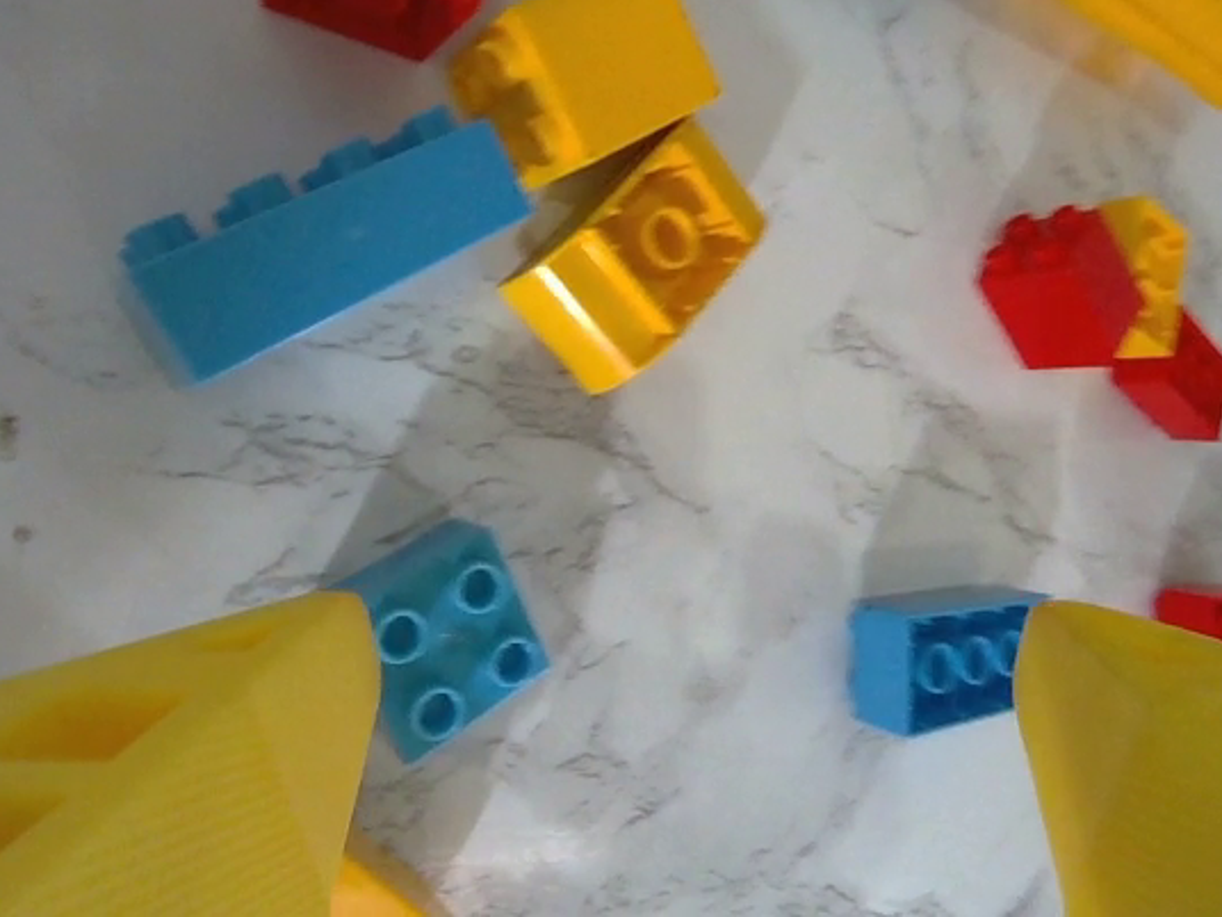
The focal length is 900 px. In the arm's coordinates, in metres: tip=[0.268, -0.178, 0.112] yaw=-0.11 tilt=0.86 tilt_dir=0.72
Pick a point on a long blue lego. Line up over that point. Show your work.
Long blue lego: at (315, 242)
Where the gripper would land: (417, 555)
Offset right in the image ≈ -0.024 m
Offset up in the image ≈ 0.052 m
Image right, in the arm's axes = (cos(yaw), sin(yaw)) = (cos(-0.11), sin(-0.11)) = (0.994, -0.110)
Image up, in the arm's axes = (-sin(yaw), cos(yaw)) = (0.110, 0.994)
Move = offset right * image right + offset up * image up = -0.024 * (0.994, -0.110) + 0.052 * (0.110, 0.994) = (-0.018, 0.054) m
Target = tip + move = (0.268, -0.178) + (-0.018, 0.054) = (0.250, -0.124) m
Distance to move = sqrt((-0.018)^2 + 0.054^2) = 0.057 m
Lined up already (within 0.02 m)? 0.057 >= 0.02, so no
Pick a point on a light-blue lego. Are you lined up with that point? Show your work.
Light-blue lego: at (445, 639)
Where the gripper would land: (417, 555)
Offset right in the image ≈ 0.005 m
Offset up in the image ≈ -0.015 m
Image right, in the arm's axes = (cos(yaw), sin(yaw)) = (cos(-0.11), sin(-0.11)) = (0.994, -0.110)
Image up, in the arm's axes = (-sin(yaw), cos(yaw)) = (0.110, 0.994)
Move = offset right * image right + offset up * image up = 0.005 * (0.994, -0.110) + (-0.015) * (0.110, 0.994) = (0.003, -0.015) m
Target = tip + move = (0.268, -0.178) + (0.003, -0.015) = (0.271, -0.193) m
Distance to move = sqrt(0.003^2 + (-0.015)^2) = 0.015 m
Lined up (within 0.02 m)? 0.015 < 0.02, so yes
